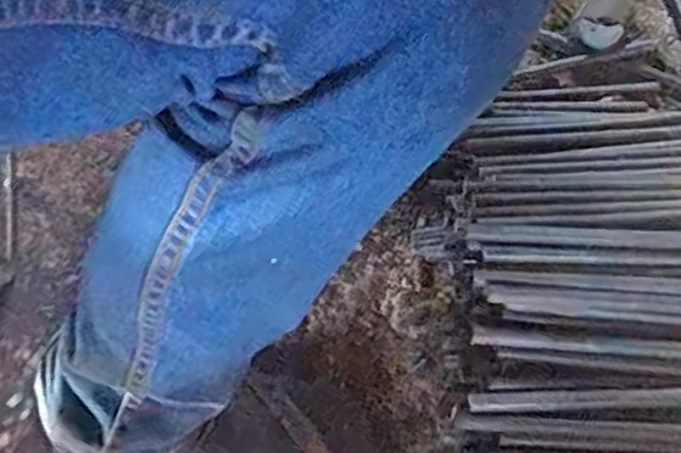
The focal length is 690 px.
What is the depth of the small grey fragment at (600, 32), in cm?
70.2
